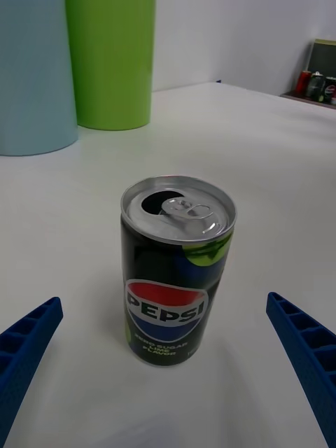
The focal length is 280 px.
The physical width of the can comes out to 4.9 cm.
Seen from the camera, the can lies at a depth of 11.6 cm.
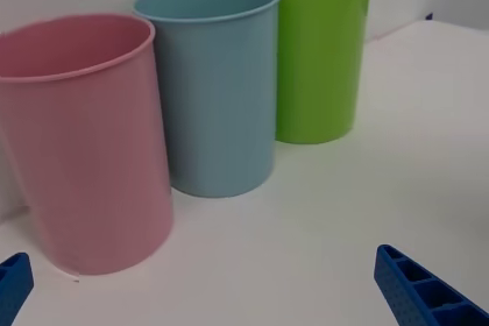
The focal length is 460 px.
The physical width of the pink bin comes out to 14.4 cm.
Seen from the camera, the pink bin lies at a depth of 38.2 cm.
